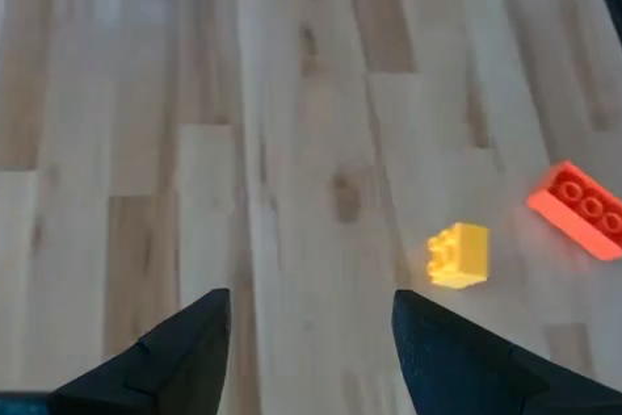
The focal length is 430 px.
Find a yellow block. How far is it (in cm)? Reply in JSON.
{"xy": [459, 254], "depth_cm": 24.4}
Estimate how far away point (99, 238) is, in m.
0.257
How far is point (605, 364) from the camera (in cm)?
26.8
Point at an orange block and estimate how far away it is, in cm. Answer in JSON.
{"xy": [585, 212], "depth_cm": 27.1}
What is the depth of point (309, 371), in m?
0.248
